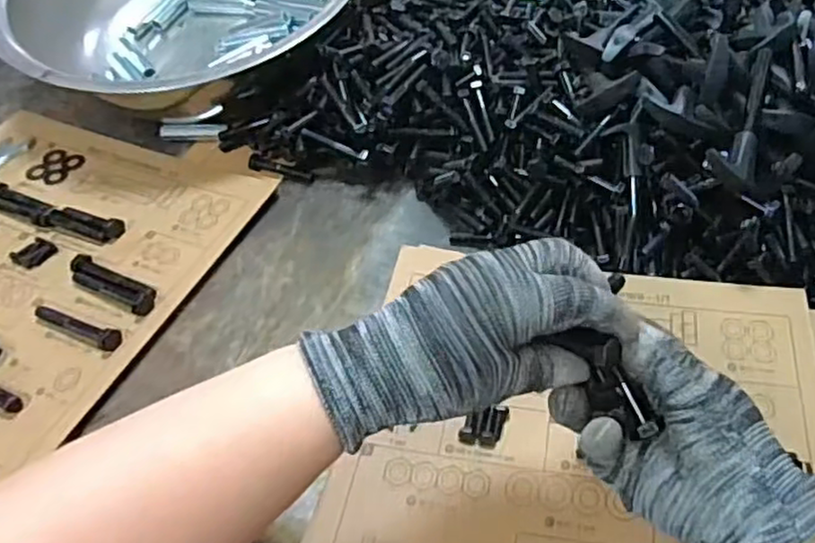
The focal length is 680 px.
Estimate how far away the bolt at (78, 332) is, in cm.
49.1
